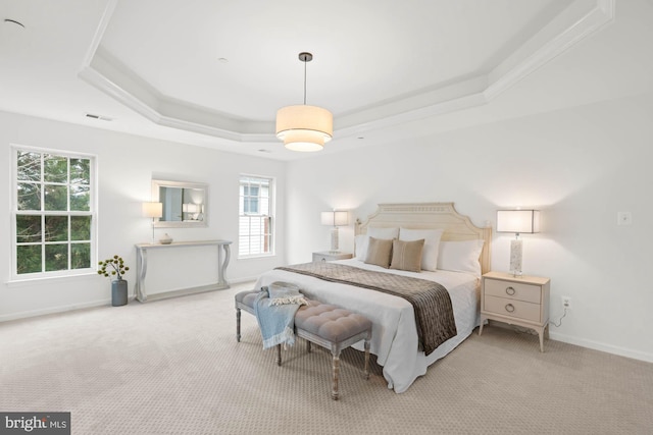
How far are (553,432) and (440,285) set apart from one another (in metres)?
1.31

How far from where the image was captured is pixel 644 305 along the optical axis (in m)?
2.88

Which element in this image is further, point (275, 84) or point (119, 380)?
point (275, 84)

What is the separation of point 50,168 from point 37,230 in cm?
82

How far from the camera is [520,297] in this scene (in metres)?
3.14

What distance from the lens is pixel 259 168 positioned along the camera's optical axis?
243 inches

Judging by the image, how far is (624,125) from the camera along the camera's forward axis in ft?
9.77

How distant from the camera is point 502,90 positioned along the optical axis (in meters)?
2.87

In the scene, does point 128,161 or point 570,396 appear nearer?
point 570,396

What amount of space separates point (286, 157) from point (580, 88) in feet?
14.7

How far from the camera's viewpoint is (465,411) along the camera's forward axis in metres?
2.11

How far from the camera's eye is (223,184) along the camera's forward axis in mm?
5668

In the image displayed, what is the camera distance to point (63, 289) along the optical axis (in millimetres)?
4102

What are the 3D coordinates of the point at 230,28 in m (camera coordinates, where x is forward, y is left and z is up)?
(2.38, 0.73, 1.44)

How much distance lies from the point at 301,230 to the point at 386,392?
4215 millimetres

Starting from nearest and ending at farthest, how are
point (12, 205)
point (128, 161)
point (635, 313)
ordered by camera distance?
point (635, 313) → point (12, 205) → point (128, 161)

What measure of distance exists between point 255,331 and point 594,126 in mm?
4090

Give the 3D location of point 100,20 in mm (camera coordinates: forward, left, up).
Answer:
(1953, 1405, 1224)

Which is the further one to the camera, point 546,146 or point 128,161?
point 128,161

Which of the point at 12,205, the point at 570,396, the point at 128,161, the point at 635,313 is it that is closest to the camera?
the point at 570,396

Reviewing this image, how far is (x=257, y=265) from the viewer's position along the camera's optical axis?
6.17 metres

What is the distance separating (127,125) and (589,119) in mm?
5337

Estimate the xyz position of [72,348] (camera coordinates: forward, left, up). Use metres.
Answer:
(2.99, 2.41, -1.25)
